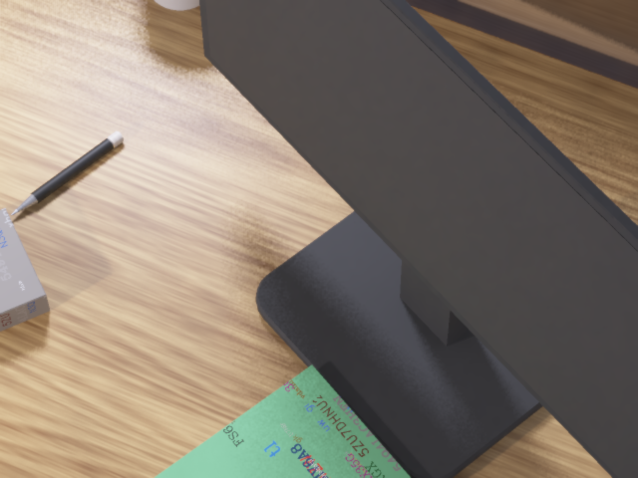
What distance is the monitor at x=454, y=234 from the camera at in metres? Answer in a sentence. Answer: The camera depth at the monitor at x=454, y=234 is 1.61 m.
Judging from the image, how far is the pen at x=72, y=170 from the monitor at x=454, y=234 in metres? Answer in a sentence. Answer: Measured point to point, the pen at x=72, y=170 and the monitor at x=454, y=234 are 0.39 m apart.
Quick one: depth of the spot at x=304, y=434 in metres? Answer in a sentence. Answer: The photo places the spot at x=304, y=434 at a depth of 1.75 m.
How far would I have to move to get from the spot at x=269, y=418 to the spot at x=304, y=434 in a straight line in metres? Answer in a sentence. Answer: In the real scene, the spot at x=269, y=418 and the spot at x=304, y=434 are separated by 0.03 m, point to point.
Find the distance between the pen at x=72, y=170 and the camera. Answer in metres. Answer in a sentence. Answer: Relative to the camera, the pen at x=72, y=170 sits at a depth of 1.87 m.
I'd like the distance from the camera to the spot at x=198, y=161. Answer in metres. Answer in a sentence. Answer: The range from the camera to the spot at x=198, y=161 is 1.88 m.
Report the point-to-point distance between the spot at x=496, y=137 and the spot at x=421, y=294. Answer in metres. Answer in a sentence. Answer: The segment joining the spot at x=496, y=137 and the spot at x=421, y=294 has a length of 0.33 m.
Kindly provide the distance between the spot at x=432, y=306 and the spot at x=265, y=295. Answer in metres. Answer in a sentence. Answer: From the spot at x=432, y=306 to the spot at x=265, y=295 it is 0.14 m.
